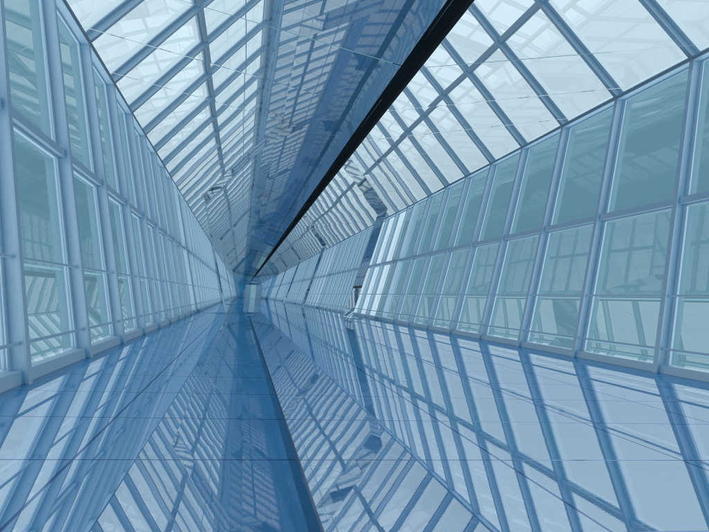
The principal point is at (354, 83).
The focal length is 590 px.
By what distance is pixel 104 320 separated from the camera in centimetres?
1742

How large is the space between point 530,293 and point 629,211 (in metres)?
3.14

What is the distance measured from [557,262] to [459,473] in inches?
1365

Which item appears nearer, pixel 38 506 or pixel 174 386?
pixel 38 506

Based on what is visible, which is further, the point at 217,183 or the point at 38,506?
the point at 217,183

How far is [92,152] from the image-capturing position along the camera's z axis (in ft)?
29.5

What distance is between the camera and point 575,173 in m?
38.9

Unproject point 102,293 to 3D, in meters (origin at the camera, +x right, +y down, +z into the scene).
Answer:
(-7.63, 6.35, 17.72)

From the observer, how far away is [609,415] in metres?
4.27

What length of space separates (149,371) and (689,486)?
458 cm

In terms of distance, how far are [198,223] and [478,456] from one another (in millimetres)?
21157

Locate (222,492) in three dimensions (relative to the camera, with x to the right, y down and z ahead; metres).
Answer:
(-0.51, 1.58, 2.27)

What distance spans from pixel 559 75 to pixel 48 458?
7949mm

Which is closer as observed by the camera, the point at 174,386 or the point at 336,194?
the point at 174,386

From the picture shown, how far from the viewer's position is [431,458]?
2890 millimetres

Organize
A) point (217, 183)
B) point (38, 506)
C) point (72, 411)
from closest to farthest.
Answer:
point (38, 506) < point (72, 411) < point (217, 183)

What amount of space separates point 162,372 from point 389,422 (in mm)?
2786

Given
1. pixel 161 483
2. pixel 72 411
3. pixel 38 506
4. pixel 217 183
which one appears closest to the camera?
pixel 38 506

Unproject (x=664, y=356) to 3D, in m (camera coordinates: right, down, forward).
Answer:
(3.98, 3.51, 7.53)

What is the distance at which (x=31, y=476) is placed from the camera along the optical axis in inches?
93.1

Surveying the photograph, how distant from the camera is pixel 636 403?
490 cm

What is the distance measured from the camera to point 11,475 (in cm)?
236

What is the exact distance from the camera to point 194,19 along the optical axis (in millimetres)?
7727
